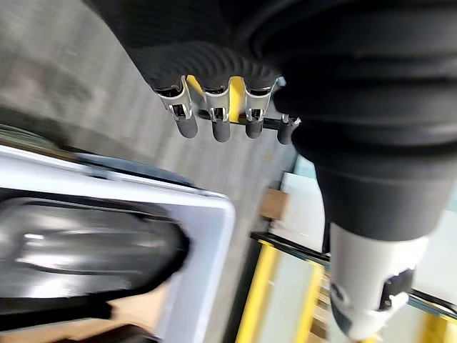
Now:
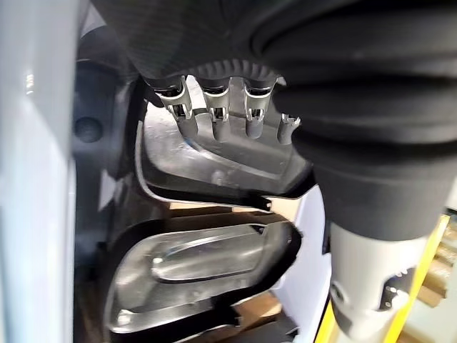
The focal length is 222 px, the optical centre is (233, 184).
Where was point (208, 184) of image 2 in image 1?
[43, 299]
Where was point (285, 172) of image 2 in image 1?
[145, 265]
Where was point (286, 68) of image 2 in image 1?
on the gripper
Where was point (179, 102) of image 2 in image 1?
on the gripper
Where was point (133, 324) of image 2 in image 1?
out of view
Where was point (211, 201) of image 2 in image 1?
[38, 322]
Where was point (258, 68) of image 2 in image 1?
on the gripper
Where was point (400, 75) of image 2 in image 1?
on the gripper
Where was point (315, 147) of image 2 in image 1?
on the gripper
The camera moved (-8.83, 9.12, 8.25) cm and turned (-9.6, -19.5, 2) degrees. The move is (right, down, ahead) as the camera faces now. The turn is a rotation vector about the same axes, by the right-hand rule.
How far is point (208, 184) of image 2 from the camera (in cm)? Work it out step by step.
Match in image 1: (43, 299)
Lens distortion: small
With the camera's turn undone = (43, 299) rotated by (9.6, 19.5, -2) degrees = (157, 243)
Shift in y = 243 - 184 = 59 px
Pixels from centre = 243 - 184 = 59 px
Depth = (focal length * move down - pixels from centre * move ahead) / shift = (222 * 9.12 - 59 * 8.25) / 59 = (2024.64 - 486.75) / 59 = 1537.89 / 59 = 26.1 cm
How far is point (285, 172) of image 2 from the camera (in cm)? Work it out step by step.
Match in image 1: (145, 265)
Lens distortion: small
With the camera's turn undone = (145, 265) rotated by (9.6, 19.5, -2) degrees = (229, 222)
Shift in x = 229 - 285 = -56 px
Pixels from centre = 229 - 233 = -4 px
Depth = (focal length * move right - pixels from centre * move ahead) / shift = (222 * (-8.83) - (-4) * 8.25) / (-56) = (-1960.26 - (-33)) / (-56) = -1927.26 / (-56) = 34.4 cm
